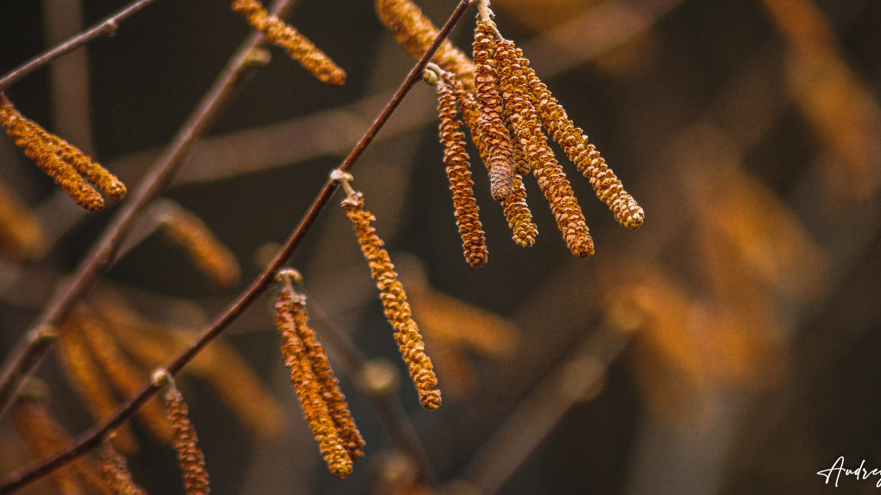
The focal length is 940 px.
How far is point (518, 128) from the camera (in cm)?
16.1
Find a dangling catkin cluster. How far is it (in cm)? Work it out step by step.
Position in the image: (393, 303)
Opposite edges: (348, 190), (434, 408)
Span in the image = √((434 - 348)² + (408 - 190)²) = 234 px
True span ≈ 4.3 cm
Distance from the camera = focal length · true span / span in the image = 940 · 4.3 / 234 = 17.3 cm
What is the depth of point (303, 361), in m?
0.182
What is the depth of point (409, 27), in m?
0.184
